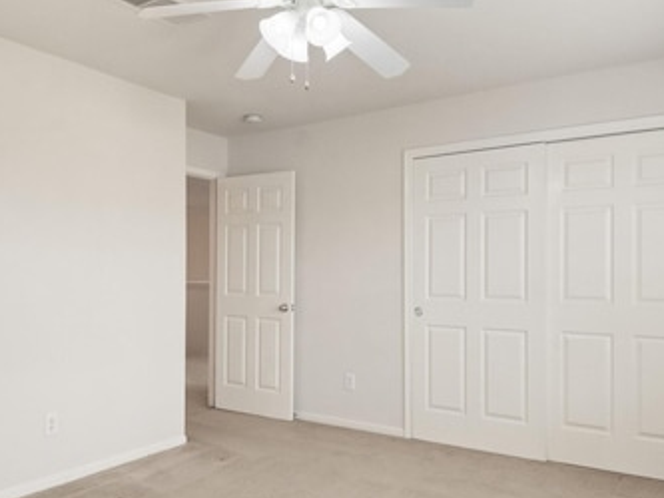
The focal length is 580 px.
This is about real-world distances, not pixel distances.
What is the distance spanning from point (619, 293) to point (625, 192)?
1.99ft

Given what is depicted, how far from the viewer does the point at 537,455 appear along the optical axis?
146 inches

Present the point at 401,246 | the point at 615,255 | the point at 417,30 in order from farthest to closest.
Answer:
the point at 401,246, the point at 615,255, the point at 417,30

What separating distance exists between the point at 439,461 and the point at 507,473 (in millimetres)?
426

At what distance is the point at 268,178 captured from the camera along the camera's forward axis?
4.85 metres

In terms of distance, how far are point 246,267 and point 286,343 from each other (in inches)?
30.1

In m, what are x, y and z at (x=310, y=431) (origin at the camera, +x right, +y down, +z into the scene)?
(-0.18, 1.41, 4.35)

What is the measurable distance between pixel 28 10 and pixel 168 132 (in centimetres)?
135

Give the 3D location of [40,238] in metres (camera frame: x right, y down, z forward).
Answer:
(-1.63, -0.06, 3.15)

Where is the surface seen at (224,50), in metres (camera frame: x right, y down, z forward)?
(-0.60, -1.08, 3.20)

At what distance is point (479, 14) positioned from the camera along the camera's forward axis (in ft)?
9.31

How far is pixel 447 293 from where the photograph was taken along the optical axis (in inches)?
161

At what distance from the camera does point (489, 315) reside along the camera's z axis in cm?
393

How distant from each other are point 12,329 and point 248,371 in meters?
2.26

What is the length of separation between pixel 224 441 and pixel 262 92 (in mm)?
2462

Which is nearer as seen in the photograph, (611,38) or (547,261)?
(611,38)

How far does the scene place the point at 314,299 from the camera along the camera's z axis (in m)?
4.70

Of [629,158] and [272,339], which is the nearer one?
[629,158]

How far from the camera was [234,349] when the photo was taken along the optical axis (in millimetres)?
5019

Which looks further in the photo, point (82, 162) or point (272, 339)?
point (272, 339)

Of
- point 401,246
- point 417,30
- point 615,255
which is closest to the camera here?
point 417,30

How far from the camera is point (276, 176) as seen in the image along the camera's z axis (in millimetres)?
4799

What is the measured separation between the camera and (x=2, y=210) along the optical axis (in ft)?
9.77
